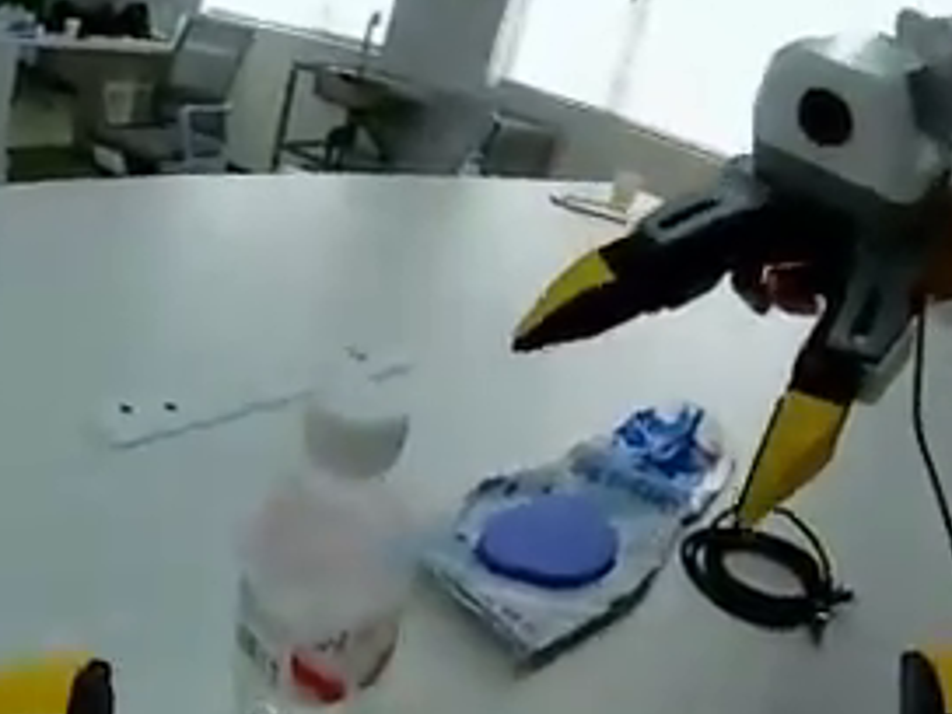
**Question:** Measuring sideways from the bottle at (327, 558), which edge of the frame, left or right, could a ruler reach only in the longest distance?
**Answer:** Right.

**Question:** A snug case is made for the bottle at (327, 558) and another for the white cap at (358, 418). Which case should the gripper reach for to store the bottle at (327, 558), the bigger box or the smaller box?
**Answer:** The bigger box.

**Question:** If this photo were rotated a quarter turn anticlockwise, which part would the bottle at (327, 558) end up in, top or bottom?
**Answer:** Bottom.

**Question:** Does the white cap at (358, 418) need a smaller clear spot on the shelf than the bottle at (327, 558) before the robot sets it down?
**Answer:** Yes.

